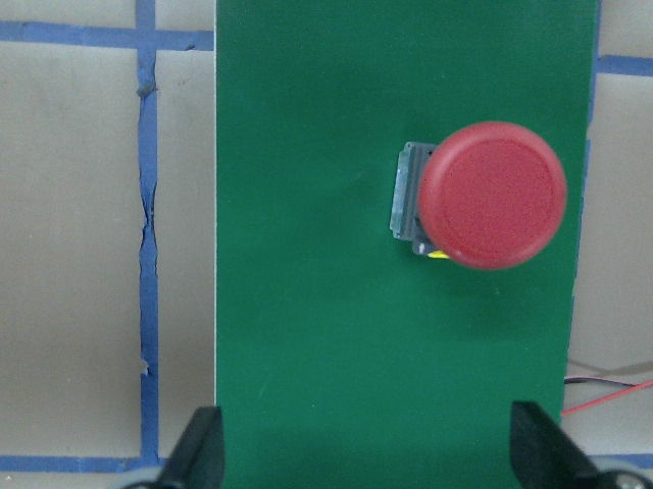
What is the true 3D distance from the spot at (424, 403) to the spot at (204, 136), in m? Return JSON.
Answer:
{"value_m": 0.174}
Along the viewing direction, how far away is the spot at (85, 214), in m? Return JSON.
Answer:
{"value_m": 0.253}
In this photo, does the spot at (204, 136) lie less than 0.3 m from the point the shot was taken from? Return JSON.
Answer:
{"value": true}
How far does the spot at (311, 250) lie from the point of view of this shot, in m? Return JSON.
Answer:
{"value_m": 0.191}
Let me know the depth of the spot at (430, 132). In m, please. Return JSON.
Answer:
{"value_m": 0.188}
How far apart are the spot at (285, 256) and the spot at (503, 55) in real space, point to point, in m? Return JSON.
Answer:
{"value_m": 0.118}
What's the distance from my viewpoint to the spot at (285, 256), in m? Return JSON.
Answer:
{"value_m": 0.190}
